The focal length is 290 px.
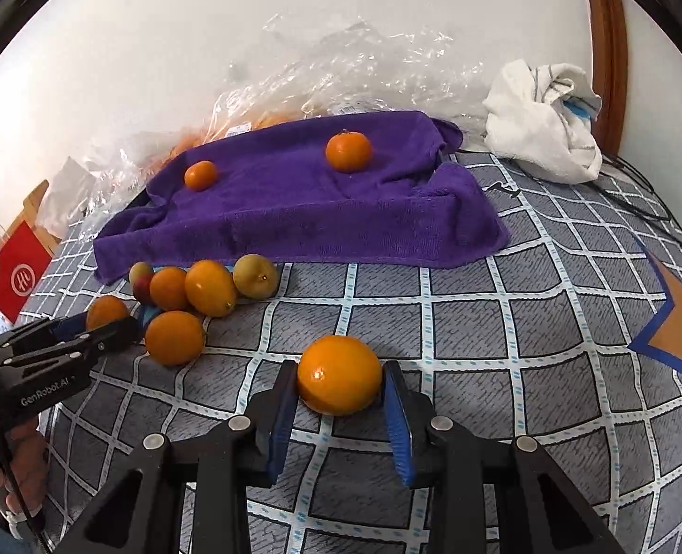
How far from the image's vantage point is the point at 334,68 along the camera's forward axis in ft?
1.166

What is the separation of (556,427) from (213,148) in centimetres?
43.6

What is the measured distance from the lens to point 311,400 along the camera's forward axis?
101 millimetres

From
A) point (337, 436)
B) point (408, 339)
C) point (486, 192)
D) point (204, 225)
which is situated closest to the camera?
point (337, 436)

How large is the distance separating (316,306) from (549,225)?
171mm

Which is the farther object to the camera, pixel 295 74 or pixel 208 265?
pixel 295 74

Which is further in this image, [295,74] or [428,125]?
[295,74]

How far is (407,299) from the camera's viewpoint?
0.493 ft

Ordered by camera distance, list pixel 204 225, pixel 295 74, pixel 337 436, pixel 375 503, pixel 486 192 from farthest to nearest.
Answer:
pixel 295 74, pixel 486 192, pixel 204 225, pixel 337 436, pixel 375 503

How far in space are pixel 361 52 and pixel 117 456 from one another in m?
0.517

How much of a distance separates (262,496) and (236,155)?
0.364m

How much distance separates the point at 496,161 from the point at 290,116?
29.9cm

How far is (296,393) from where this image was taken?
0.332 feet

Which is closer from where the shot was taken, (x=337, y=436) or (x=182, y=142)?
(x=337, y=436)

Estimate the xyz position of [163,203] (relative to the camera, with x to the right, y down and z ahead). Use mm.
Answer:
(-202, -87, 277)

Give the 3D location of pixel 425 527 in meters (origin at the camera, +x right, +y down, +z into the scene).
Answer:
(0.030, 0.088, 0.070)

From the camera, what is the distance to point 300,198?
0.773 ft

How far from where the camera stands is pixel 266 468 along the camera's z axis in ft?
0.193

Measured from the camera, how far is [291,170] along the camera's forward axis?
28.0 cm

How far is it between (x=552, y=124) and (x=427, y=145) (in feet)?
0.410

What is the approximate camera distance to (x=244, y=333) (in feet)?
0.500

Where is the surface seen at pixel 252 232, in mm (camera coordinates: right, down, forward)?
(-57, -29, 178)

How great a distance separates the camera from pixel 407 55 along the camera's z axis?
1.019ft
